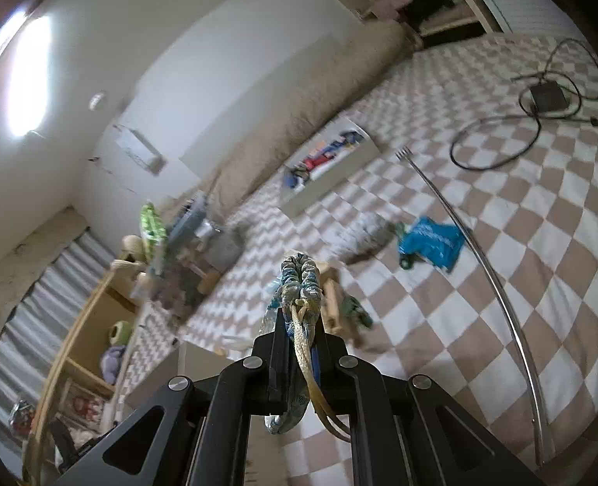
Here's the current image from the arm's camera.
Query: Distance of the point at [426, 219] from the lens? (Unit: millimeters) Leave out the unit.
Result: 253
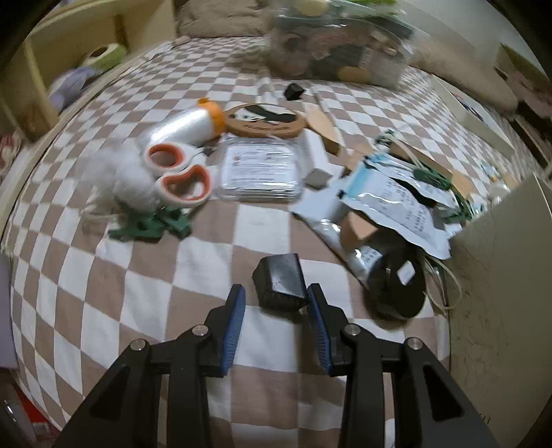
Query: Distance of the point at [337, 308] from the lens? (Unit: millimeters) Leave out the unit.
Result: 94
